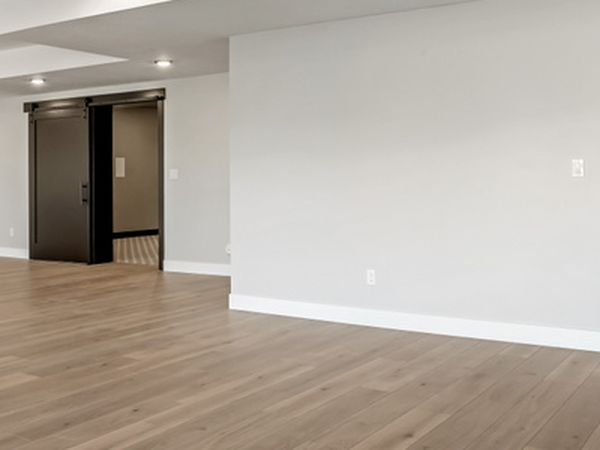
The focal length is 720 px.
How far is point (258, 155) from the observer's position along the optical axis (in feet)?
20.0

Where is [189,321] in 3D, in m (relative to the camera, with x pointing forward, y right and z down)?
(5.72, -0.88, 0.75)

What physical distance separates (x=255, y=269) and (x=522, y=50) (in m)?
2.74

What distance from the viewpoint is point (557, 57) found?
15.7 ft

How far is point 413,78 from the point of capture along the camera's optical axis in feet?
17.5

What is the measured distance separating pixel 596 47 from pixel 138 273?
19.4 ft

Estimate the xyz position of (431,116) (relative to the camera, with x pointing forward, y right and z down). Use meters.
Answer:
(5.27, 0.94, -0.79)

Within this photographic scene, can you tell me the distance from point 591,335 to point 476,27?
2.18m

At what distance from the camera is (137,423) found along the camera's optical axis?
3.31 m

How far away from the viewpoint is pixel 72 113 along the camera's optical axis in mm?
9790

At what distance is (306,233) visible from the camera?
19.3ft

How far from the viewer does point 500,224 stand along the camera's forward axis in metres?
5.06

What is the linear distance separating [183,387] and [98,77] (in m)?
5.69

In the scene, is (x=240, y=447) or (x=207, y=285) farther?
(x=207, y=285)

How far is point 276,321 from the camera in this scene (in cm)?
573

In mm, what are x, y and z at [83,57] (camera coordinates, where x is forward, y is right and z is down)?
(7663, -2365, -1823)

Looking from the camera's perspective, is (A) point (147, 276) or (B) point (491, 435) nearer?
(B) point (491, 435)

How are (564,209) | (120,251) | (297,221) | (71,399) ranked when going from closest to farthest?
1. (71,399)
2. (564,209)
3. (297,221)
4. (120,251)

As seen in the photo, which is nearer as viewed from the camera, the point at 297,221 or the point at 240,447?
the point at 240,447

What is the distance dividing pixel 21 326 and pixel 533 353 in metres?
3.70

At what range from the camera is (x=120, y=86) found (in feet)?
30.6

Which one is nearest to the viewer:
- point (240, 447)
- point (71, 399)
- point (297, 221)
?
point (240, 447)

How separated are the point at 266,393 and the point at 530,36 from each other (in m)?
2.93
